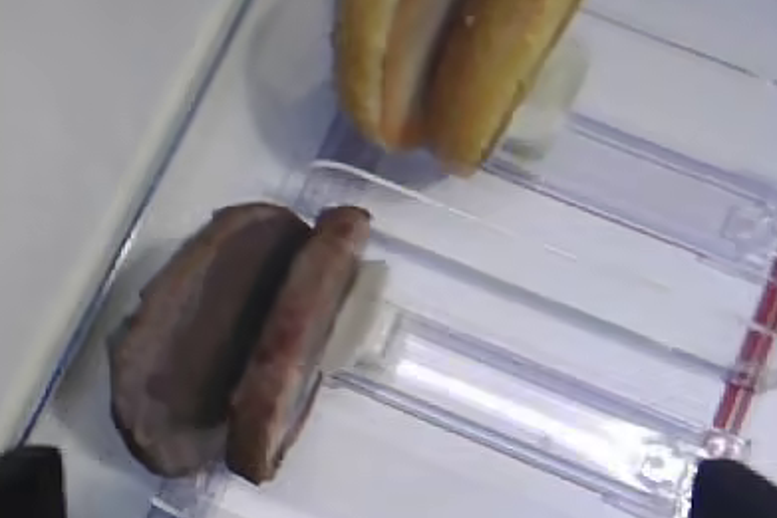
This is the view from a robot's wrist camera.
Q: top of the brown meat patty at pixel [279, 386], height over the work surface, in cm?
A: The top of the brown meat patty at pixel [279, 386] is 9.5 cm above the work surface.
